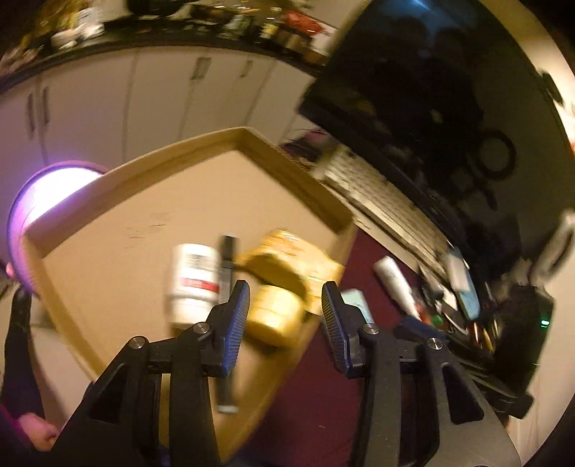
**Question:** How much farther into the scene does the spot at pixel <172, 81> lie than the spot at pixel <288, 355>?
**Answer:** About 56.5 cm.

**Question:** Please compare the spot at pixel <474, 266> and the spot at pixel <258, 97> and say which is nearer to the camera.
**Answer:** Closer: the spot at pixel <474, 266>

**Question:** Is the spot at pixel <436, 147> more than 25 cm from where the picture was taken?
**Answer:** yes

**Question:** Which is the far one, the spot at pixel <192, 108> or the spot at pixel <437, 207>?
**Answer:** The spot at pixel <192, 108>.

